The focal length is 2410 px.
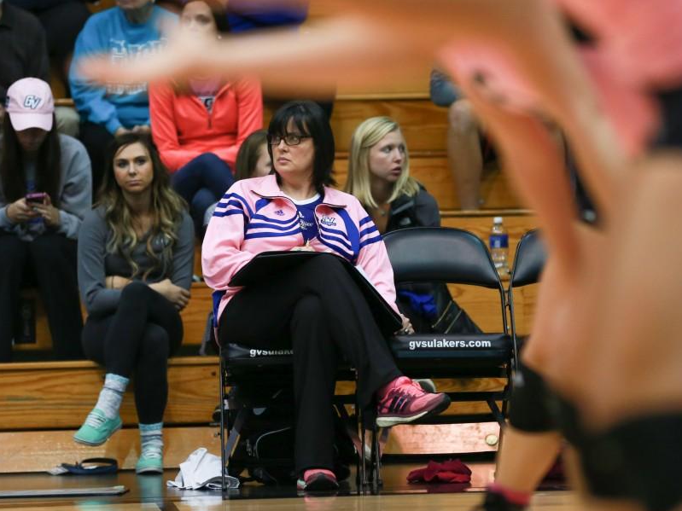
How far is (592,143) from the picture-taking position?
283cm

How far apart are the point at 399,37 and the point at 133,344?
7886 mm

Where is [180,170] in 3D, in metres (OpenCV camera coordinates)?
(-0.85, -0.45, 12.73)

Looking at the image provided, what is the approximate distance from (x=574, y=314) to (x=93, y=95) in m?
10.7

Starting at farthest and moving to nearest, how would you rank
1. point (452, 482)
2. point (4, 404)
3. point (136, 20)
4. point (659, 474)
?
point (136, 20) > point (4, 404) > point (452, 482) > point (659, 474)

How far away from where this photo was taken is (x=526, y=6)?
263 centimetres

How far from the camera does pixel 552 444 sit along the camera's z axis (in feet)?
14.2

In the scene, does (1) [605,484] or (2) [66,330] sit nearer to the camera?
(1) [605,484]

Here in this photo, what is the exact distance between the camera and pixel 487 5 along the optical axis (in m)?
2.60

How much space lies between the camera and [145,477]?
10375mm

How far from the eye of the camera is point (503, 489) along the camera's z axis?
4418 millimetres

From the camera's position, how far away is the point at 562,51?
2719 millimetres

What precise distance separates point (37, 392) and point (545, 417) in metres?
7.21

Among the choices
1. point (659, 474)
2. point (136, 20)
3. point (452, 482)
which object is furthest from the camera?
point (136, 20)

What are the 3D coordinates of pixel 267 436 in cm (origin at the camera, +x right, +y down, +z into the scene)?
(-30, 75, 998)

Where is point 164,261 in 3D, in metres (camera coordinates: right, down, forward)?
(-0.83, 0.03, 11.30)

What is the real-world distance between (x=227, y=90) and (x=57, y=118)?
119cm

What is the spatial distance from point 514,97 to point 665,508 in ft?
2.31

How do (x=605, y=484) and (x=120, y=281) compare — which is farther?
(x=120, y=281)

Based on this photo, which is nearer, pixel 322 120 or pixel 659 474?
pixel 659 474

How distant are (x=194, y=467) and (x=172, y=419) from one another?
1.73 metres

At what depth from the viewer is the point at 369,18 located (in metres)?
2.61

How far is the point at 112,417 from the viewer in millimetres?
10305
